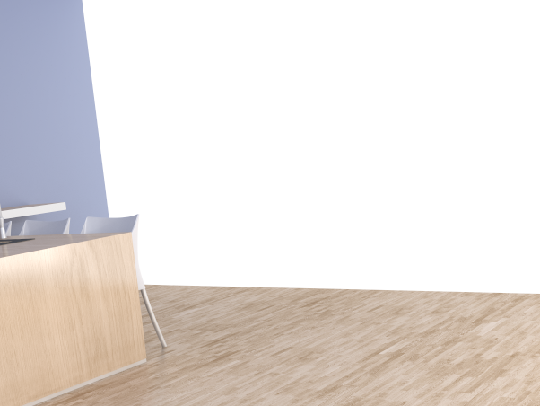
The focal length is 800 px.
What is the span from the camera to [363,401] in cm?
329

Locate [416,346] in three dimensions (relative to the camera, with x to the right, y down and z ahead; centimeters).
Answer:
(75, 74, 410)

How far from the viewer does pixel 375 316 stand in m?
4.89

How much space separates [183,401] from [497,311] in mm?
2137

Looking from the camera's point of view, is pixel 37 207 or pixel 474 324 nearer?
pixel 474 324

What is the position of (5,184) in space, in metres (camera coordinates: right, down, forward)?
(-2.14, -0.15, 6.35)

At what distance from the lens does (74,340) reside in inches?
152

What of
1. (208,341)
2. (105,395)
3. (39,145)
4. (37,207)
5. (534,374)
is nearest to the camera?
(534,374)

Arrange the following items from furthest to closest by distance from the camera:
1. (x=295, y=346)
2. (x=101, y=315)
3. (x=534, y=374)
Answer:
(x=295, y=346)
(x=101, y=315)
(x=534, y=374)

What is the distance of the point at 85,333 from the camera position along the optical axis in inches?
155

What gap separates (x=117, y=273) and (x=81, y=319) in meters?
0.34

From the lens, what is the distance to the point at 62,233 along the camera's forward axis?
481 centimetres

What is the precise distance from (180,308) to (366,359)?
2157mm

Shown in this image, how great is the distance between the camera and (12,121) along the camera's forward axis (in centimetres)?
644

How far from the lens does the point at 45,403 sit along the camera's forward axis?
3.65m

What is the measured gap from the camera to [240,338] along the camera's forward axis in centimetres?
464

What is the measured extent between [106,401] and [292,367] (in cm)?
93

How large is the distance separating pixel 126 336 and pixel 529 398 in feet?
6.73

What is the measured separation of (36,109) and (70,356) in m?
3.35

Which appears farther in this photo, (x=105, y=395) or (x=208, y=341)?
(x=208, y=341)

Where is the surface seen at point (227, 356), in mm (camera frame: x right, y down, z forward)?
(-230, 826, 4246)

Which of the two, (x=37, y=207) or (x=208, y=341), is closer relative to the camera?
(x=208, y=341)

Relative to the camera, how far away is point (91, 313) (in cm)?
397
